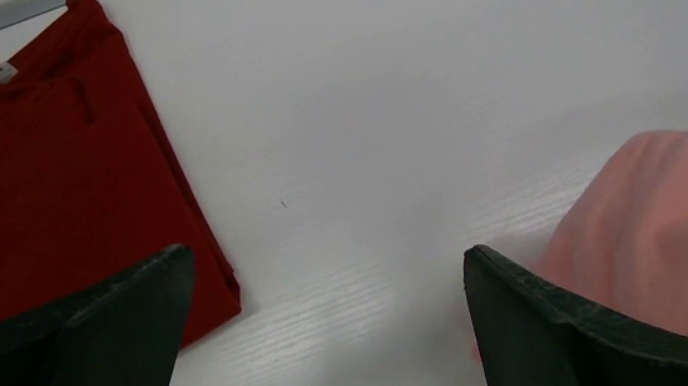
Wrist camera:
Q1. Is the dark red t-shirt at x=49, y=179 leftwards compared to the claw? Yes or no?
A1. yes

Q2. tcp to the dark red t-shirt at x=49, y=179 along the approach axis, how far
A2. 14.8 centimeters

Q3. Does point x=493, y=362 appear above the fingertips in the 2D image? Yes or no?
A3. no

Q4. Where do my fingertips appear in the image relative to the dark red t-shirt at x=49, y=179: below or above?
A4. below

